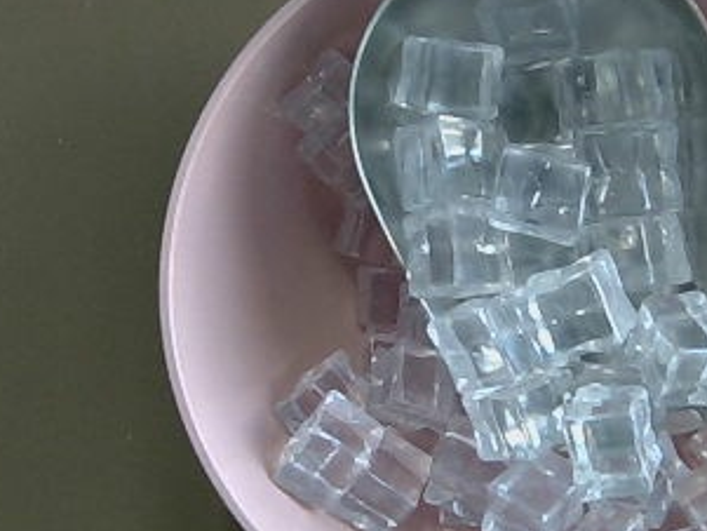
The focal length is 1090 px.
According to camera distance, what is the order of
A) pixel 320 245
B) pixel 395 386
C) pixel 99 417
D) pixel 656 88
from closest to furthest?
pixel 656 88
pixel 395 386
pixel 320 245
pixel 99 417

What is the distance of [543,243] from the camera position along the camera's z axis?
0.287m

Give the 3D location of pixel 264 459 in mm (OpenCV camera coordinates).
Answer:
(-25, 55, 313)

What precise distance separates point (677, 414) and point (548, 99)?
0.092 meters

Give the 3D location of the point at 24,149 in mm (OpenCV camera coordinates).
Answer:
(-118, -42, 406)

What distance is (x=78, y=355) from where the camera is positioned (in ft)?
1.304

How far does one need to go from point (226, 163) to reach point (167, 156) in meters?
0.098

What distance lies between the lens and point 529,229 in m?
0.288

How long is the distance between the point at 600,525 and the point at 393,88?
13.1 centimetres

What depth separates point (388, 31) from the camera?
28.1 centimetres

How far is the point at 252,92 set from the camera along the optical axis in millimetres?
302

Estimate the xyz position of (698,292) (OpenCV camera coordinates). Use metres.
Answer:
(0.092, 0.007, 0.282)

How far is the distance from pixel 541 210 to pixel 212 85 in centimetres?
15.7

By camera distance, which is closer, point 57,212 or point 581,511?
point 581,511

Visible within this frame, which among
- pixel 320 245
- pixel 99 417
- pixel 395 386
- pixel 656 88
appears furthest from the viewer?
pixel 99 417

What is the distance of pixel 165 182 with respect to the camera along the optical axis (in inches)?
15.66

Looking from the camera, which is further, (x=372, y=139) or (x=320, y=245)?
(x=320, y=245)

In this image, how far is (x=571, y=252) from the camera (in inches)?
11.24

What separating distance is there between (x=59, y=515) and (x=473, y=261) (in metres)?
0.192

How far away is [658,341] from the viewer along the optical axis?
0.920 feet

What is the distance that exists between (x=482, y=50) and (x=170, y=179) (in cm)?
14.9

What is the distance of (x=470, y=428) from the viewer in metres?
0.313

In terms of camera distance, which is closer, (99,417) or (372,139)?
(372,139)
